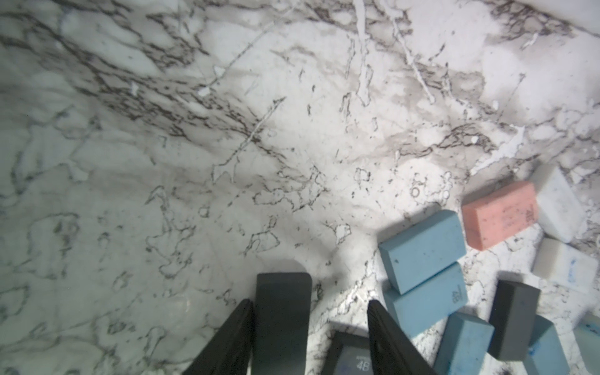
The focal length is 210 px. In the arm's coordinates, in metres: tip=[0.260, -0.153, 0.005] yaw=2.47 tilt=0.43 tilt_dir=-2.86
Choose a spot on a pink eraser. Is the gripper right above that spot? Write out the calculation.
Pink eraser: pixel (498, 215)
Where the gripper would land: (307, 309)
Offset right in the picture ≈ 0.106 m
Offset up in the picture ≈ 0.036 m
Picture right, in the arm's axes = (cos(yaw), sin(yaw)) = (cos(2.47), sin(2.47)) = (-0.783, 0.622)
Picture up, in the arm's axes = (-sin(yaw), cos(yaw)) = (-0.622, -0.783)
Move = offset right × picture right + offset up × picture up = 0.106 × (-0.783, 0.622) + 0.036 × (-0.622, -0.783) = (-0.105, 0.038) m
Target = tip + move = (0.260, -0.153) + (-0.105, 0.038) = (0.155, -0.115) m
Distance to move = √((-0.105)² + 0.038²) = 0.112 m
Lined up (within 0.02 m)? 0.112 ≥ 0.02, so no
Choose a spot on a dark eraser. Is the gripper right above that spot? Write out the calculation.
Dark eraser: pixel (515, 298)
Where the gripper would land: (307, 309)
Offset right in the picture ≈ 0.122 m
Offset up in the picture ≈ -0.010 m (measured in the arm's xy plane; from this camera angle, the point appears above the landing spot)
Picture right, in the arm's axes = (cos(yaw), sin(yaw)) = (cos(2.47), sin(2.47)) = (-0.783, 0.622)
Picture up, in the arm's axes = (-sin(yaw), cos(yaw)) = (-0.622, -0.783)
Move = offset right × picture right + offset up × picture up = 0.122 × (-0.783, 0.622) + (-0.010) × (-0.622, -0.783) = (-0.089, 0.084) m
Target = tip + move = (0.260, -0.153) + (-0.089, 0.084) = (0.171, -0.069) m
Distance to move = √((-0.089)² + 0.084²) = 0.122 m
Lined up (within 0.02 m)? 0.122 ≥ 0.02, so no
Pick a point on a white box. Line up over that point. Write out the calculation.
White box: pixel (553, 258)
Where the gripper would land: (307, 309)
Offset right in the picture ≈ 0.151 m
Offset up in the picture ≈ 0.009 m
Picture right, in the arm's axes = (cos(yaw), sin(yaw)) = (cos(2.47), sin(2.47)) = (-0.783, 0.622)
Picture up, in the arm's axes = (-sin(yaw), cos(yaw)) = (-0.622, -0.783)
Move = offset right × picture right + offset up × picture up = 0.151 × (-0.783, 0.622) + 0.009 × (-0.622, -0.783) = (-0.124, 0.087) m
Target = tip + move = (0.260, -0.153) + (-0.124, 0.087) = (0.136, -0.066) m
Distance to move = √((-0.124)² + 0.087²) = 0.151 m
Lined up to begin with (within 0.02 m)? 0.151 ≥ 0.02, so no
